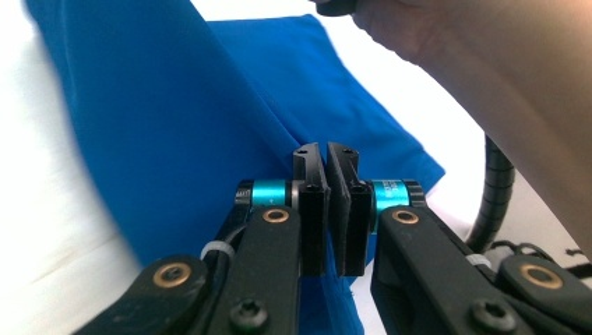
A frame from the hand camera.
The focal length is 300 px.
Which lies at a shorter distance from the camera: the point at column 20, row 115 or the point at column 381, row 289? the point at column 381, row 289
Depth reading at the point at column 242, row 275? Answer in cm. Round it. 6 centimeters
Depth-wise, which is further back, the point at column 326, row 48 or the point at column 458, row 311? the point at column 326, row 48
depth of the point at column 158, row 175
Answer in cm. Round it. 15 centimeters
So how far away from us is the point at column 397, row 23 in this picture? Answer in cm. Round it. 14 centimeters
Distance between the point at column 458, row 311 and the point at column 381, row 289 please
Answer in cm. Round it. 3 centimeters
